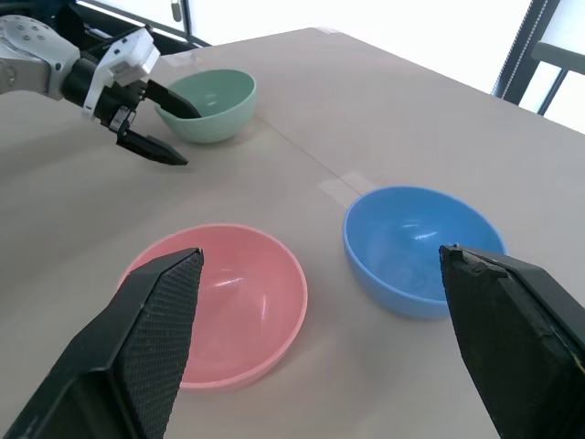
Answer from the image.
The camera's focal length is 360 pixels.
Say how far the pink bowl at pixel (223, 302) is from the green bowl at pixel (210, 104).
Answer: About 0.31 m
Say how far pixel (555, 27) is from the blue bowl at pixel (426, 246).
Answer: About 0.71 m
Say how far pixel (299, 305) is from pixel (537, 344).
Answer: About 0.20 m
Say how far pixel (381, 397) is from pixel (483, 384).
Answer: About 0.20 m
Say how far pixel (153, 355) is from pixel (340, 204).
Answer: About 0.34 m
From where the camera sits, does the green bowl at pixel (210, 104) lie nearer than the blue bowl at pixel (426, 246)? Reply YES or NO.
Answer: NO
